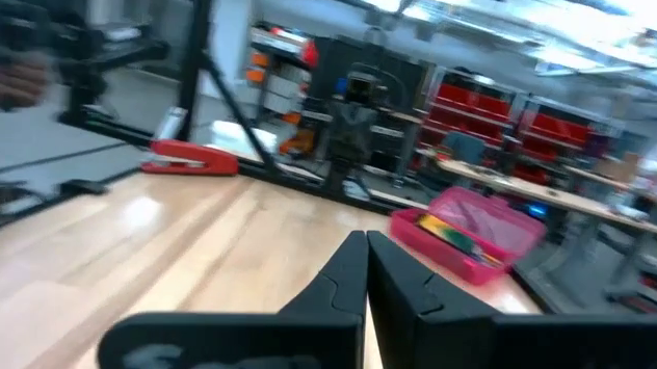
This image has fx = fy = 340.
What's the difference between how far the point at (279, 57) is and how far the point at (445, 300) is from the camera? Answer: Close to 2.74 metres.
Note to self: check how much farther the point at (222, 25) is from the camera than the point at (588, 206). Answer: Depth difference is 1.86 metres.
Depth to the point at (584, 36), please. Answer: 4.21 metres, roughly.
distance from camera to the point at (237, 271)? Answer: Looks like 0.41 metres.
What's the distance from my viewpoint to the point at (606, 36)? Answer: Somewhere near 4.18 metres.
How far is the point at (588, 206) to the point at (606, 36)? Answer: It's about 3.01 metres.
